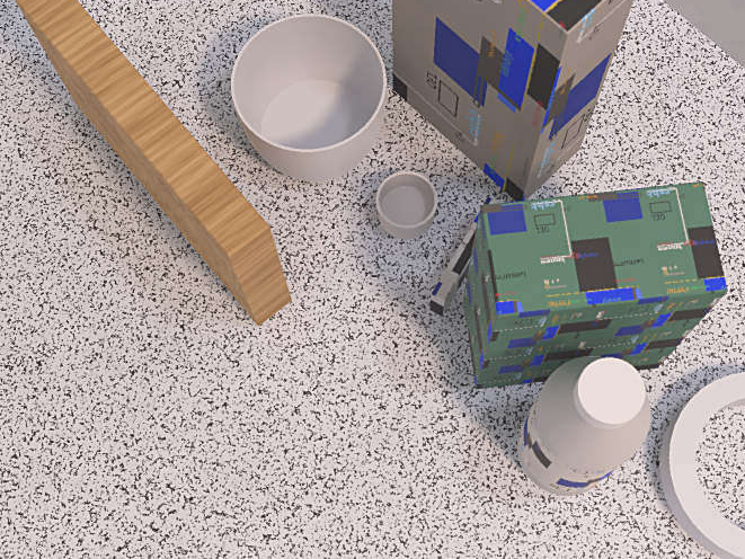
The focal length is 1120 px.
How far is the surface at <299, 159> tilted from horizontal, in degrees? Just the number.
89
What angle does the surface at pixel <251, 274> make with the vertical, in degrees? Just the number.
0
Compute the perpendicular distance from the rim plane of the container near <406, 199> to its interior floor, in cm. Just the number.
1.7
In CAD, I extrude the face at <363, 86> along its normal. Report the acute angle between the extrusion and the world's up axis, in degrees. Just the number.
75
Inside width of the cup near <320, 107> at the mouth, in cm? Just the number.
8.6
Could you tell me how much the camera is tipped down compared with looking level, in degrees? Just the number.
72
